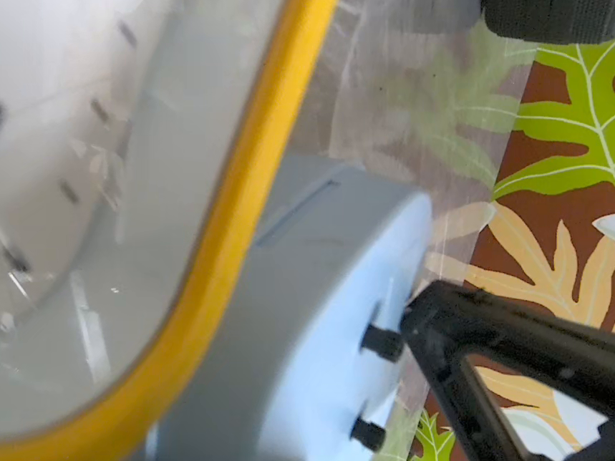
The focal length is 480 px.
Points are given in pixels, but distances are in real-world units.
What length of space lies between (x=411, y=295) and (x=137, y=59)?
0.110 meters

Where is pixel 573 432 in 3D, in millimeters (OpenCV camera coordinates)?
(284, 211, 613)

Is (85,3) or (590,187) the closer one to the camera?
(85,3)

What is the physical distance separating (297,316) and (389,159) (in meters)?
0.151

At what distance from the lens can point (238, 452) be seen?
0.076m

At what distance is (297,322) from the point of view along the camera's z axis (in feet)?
0.265

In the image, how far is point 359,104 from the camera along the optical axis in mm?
175

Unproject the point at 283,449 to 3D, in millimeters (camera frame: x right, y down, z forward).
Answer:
(-5, 36, 84)

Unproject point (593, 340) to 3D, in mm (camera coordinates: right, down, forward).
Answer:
(64, 24, 130)

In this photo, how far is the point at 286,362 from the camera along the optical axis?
0.078 metres

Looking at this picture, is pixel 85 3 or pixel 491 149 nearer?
pixel 85 3

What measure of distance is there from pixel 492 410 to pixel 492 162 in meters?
0.417

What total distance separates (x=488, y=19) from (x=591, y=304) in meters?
0.419

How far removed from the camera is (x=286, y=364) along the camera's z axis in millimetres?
78

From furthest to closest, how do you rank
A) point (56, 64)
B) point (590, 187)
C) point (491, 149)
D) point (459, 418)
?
point (590, 187), point (491, 149), point (459, 418), point (56, 64)

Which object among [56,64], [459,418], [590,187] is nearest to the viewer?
[56,64]

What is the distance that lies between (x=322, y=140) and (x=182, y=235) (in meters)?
0.120

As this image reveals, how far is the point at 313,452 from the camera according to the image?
0.323ft

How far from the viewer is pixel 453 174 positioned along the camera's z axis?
36.3cm

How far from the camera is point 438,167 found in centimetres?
31.2

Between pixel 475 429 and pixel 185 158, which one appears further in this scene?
pixel 475 429

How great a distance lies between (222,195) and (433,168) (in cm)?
27.4

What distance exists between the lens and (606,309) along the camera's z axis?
1.975 ft
